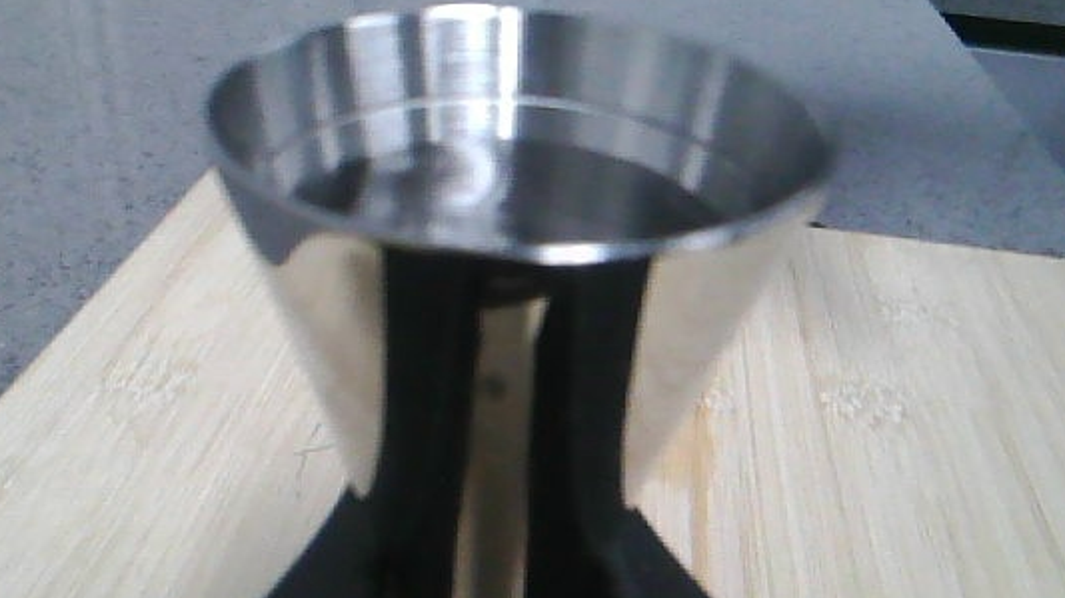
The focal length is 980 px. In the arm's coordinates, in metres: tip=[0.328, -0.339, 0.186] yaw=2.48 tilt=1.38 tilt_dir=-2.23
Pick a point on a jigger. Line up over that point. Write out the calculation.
Jigger: pixel (518, 217)
Spot straight below the gripper: (483, 536)
Gap right in the image ~ 0.002 m
Gap up in the image ~ 0.001 m
Image right, in the arm's axes = (cos(yaw), sin(yaw)) = (cos(2.48), sin(2.48)) = (-0.789, 0.614)
Image up, in the arm's axes = (-sin(yaw), cos(yaw)) = (-0.614, -0.789)
Move = gap right * image right + gap up * image up = 0.002 * (-0.789, 0.614) + 0.001 * (-0.614, -0.789) = (-0.002, 0.000) m
Target = tip + move = (0.328, -0.339) + (-0.002, 0.000) = (0.326, -0.339) m
Distance to move = sqrt((-0.002)**2 + 0.000**2) = 0.002 m
Lined up to begin with (within 0.02 m)? 0.002 < 0.02, so yes
